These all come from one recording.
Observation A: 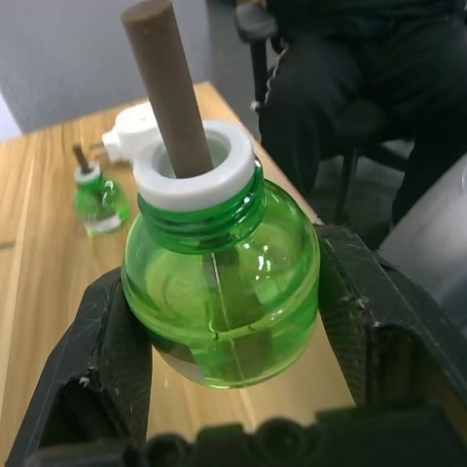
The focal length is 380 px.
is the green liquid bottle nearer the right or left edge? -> Left
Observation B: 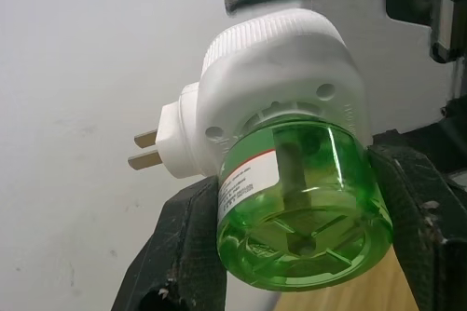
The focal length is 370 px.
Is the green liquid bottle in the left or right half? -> Right
